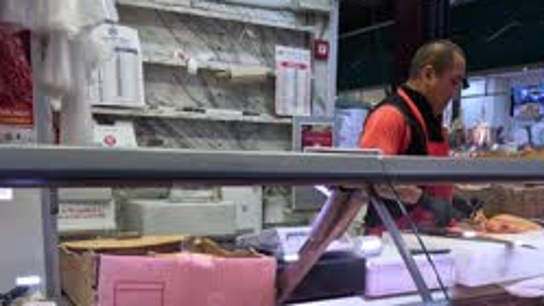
Estimate the camera's range to the pink cardboard box at (164, 283). The pink cardboard box at (164, 283) sits about 150cm away.
